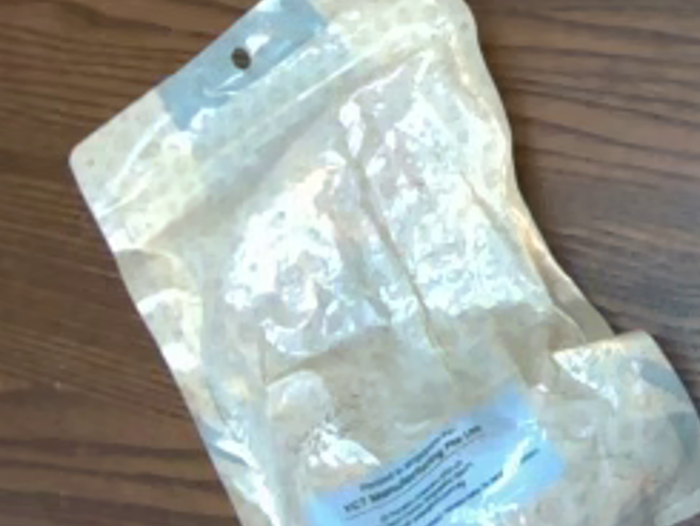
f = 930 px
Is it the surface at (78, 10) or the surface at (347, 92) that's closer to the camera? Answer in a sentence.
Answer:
Depth-wise, of the surface at (78, 10) and the surface at (347, 92), the nearer is the surface at (347, 92).
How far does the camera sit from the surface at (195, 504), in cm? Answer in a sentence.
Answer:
The surface at (195, 504) has a depth from the camera of 34.5 cm.
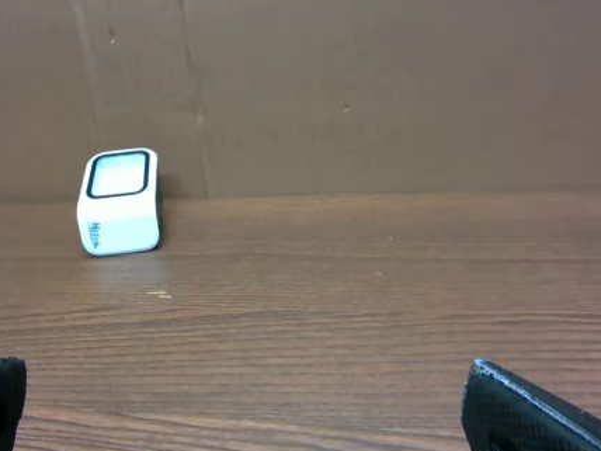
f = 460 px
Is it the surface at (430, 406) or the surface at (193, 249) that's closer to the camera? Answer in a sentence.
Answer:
Depth-wise, of the surface at (430, 406) and the surface at (193, 249), the nearer is the surface at (430, 406).
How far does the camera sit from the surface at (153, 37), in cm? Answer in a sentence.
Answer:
The surface at (153, 37) has a depth from the camera of 55.8 cm.
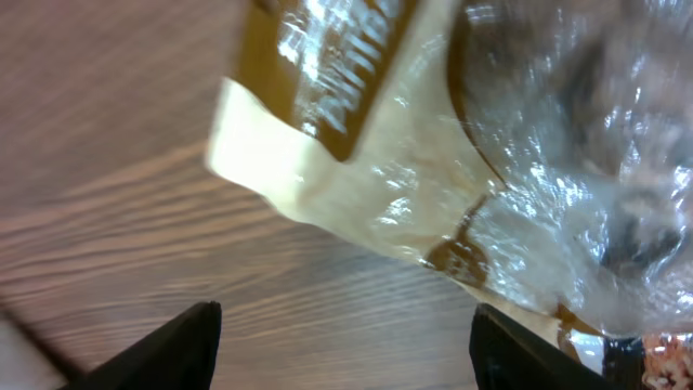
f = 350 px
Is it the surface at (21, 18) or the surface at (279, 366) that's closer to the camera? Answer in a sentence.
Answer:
Depth-wise, of the surface at (21, 18) and the surface at (279, 366), the nearer is the surface at (21, 18).
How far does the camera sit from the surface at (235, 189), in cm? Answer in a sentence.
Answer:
The surface at (235, 189) has a depth from the camera of 16.6 cm.
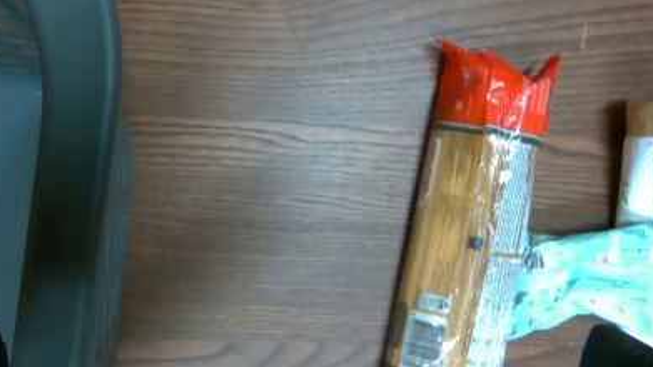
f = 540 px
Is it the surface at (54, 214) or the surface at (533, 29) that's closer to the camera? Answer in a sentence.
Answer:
Depth-wise, of the surface at (54, 214) and the surface at (533, 29), the nearer is the surface at (54, 214).
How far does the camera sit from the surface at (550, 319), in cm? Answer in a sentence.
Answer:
The surface at (550, 319) has a depth from the camera of 40.9 cm.
